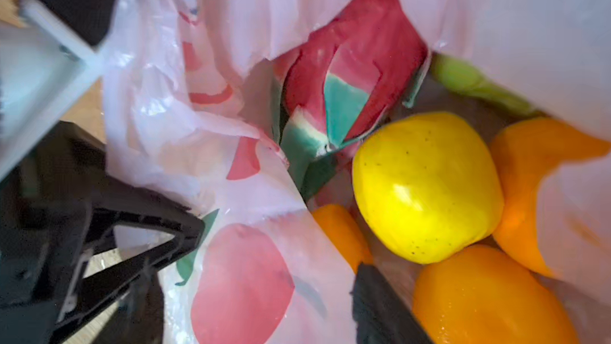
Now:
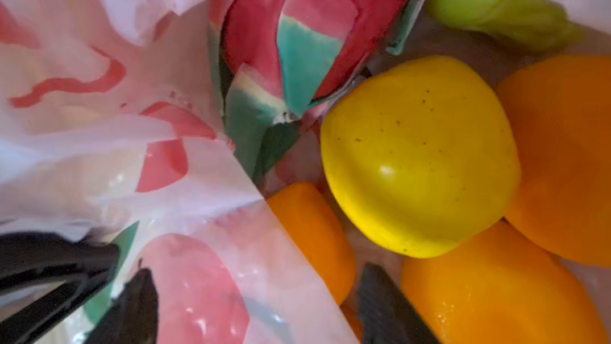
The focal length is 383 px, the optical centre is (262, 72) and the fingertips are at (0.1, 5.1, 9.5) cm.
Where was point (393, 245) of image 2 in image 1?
[403, 249]
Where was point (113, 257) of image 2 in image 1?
[200, 229]
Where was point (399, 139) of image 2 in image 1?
[407, 164]
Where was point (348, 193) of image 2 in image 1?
[370, 206]
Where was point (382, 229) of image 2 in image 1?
[396, 233]
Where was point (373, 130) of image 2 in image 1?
[389, 157]
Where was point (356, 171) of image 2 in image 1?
[376, 188]
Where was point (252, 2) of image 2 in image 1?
[307, 63]
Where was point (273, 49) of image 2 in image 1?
[320, 96]
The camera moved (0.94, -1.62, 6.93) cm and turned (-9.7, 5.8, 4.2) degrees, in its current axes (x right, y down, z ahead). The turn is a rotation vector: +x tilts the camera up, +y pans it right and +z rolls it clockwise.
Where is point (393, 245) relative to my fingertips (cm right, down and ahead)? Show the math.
Match in image 1: (403, 249)
Lens distortion: small
Without the rotation = (403, 249) rotated by (9.7, -5.8, -4.2) degrees = (363, 163)
Shift in y = 163 - 245 = -82 px
Pixels from centre = 163 - 72 = 91 px
Depth = (focal length * move down - pixels from centre * move ahead) / shift = (383 * (-1.62) - 91 * 6.93) / (-82) = (-620.46 - 630.63) / (-82) = -1251.09 / (-82) = 15.3 cm
Right of the camera ~ 5.2 cm
Down from the camera ~ 6.4 cm
From the fingertips = (right, down, depth) - fingertips = (5.2, 6.4, 15.3) - (0.1, 5.1, 9.5) = (5.1, 1.3, 5.8) cm
Is that point where the fingertips would close? no
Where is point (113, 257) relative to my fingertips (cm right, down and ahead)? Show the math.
Match in image 1: (200, 229)
Lens distortion: small
Without the rotation = (200, 229) rotated by (9.7, -5.8, -4.2) degrees = (173, 165)
Shift in y = 165 - 257 = -92 px
Pixels from centre = 165 - 72 = 93 px
Depth = (focal length * move down - pixels from centre * move ahead) / shift = (383 * (-1.62) - 93 * 6.93) / (-92) = (-620.46 - 644.49) / (-92) = -1264.95 / (-92) = 13.7 cm
Right of the camera ~ -5.3 cm
Down from the camera ~ 6.2 cm
From the fingertips = (right, down, depth) - fingertips = (-5.3, 6.2, 13.7) - (0.1, 5.1, 9.5) = (-5.4, 1.1, 4.2) cm
Is that point where the fingertips would close? no
